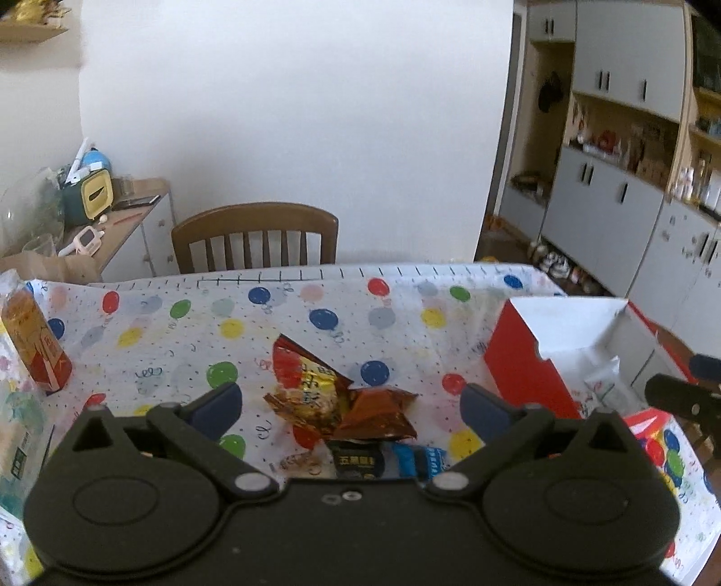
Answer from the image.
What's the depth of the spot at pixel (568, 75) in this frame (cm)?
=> The camera is 194.7 cm from the spot at pixel (568, 75).
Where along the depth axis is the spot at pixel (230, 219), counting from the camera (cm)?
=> The spot at pixel (230, 219) sits about 82.0 cm away.
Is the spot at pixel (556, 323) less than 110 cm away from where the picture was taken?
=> yes
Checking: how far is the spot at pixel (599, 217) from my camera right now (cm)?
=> Depth: 178.9 cm.
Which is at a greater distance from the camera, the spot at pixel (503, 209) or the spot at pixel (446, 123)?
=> That's the spot at pixel (503, 209).
